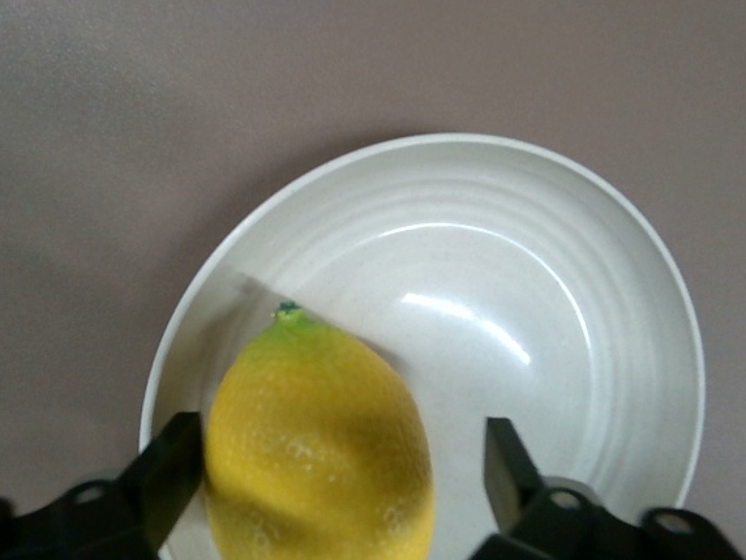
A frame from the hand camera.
Q: How much approach distance remains between the fingertips and the beige plate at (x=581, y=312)?
A: about 2.9 cm
Q: Please give the three-axis offset from the jaws to the lemon.
A: left 0.3 cm, then up 2.2 cm, then back 4.1 cm
Q: Before approaching the beige plate, how far must I move horizontally and vertically to be lined up?
A: right 8.7 cm, then up 3.7 cm
